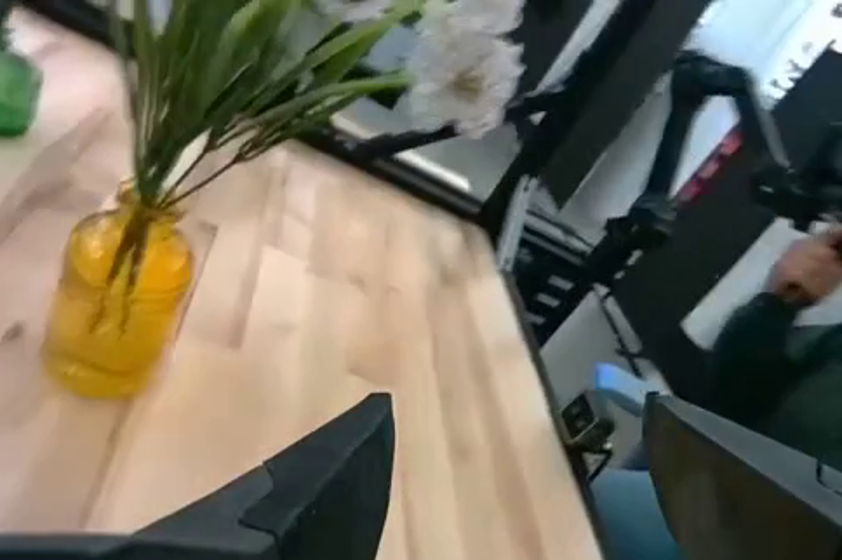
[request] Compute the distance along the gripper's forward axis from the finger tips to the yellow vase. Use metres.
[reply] 0.190
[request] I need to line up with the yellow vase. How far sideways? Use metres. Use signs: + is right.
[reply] -0.206
